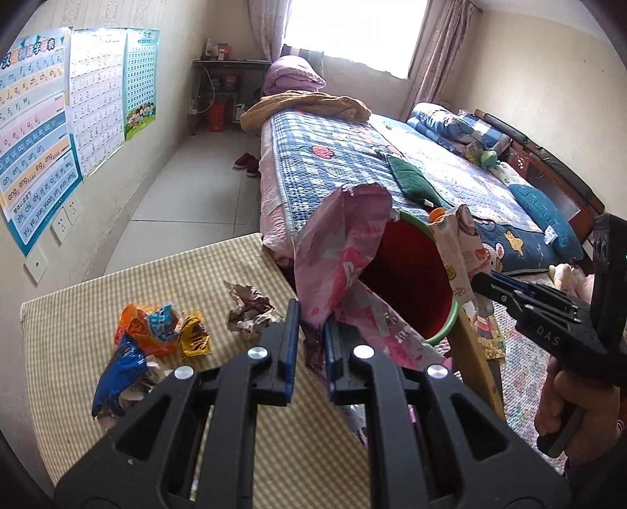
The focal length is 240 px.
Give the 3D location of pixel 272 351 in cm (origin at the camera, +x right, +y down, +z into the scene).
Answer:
(-1.4, 3.8, 8.0)

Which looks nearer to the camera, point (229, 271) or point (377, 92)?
point (229, 271)

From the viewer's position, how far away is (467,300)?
0.609 ft

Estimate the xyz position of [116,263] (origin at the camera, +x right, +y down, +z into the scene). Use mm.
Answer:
(-866, 78, 812)

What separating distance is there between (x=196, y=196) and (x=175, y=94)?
906 millimetres

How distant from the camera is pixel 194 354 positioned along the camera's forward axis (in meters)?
0.259

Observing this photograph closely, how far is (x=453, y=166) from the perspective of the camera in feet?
3.960

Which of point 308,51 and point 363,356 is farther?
point 308,51

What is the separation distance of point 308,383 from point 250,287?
156 mm

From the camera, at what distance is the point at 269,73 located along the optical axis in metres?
1.621

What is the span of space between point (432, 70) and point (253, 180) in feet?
8.025

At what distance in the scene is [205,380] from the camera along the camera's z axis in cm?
6.7

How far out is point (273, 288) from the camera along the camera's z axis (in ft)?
1.276

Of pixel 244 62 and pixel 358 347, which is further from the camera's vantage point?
pixel 244 62

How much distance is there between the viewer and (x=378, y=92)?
231.6cm

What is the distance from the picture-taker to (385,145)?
1.089 m

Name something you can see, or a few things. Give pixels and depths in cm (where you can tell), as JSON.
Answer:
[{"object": "paper ball", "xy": [251, 313], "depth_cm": 31.0}, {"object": "checked table", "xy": [78, 392]}, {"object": "pink snack bag", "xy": [345, 251], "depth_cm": 12.2}]

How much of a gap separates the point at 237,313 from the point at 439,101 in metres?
3.159
